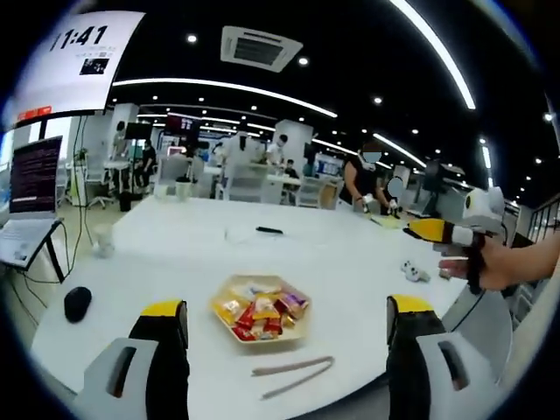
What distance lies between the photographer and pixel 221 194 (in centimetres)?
205.8

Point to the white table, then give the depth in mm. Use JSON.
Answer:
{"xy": [175, 250], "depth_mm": 497}

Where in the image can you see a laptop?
(28, 210)

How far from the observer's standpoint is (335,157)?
5178 millimetres

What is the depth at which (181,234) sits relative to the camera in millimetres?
608

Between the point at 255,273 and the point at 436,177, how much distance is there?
2.160m

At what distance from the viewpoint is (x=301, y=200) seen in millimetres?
3195

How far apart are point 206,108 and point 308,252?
19.332 ft

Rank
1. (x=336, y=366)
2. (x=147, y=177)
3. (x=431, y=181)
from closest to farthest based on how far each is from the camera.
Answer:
(x=336, y=366) → (x=431, y=181) → (x=147, y=177)

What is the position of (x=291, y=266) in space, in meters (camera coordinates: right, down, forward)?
(0.027, 0.163, 0.566)

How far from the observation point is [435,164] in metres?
1.543

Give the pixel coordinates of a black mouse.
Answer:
(77, 303)

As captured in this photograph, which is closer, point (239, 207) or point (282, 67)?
point (239, 207)

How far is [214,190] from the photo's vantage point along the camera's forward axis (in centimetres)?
268.6

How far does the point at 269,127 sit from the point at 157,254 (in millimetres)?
5799

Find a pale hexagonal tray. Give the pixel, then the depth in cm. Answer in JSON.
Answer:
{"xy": [229, 295], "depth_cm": 35.8}

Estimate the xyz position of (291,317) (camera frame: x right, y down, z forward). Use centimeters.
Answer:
(1.8, 20.9, 33.7)

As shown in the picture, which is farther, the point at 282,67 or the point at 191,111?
the point at 191,111

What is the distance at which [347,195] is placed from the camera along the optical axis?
1.772 m

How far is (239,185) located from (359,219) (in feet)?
4.272

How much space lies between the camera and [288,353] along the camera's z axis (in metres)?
0.260
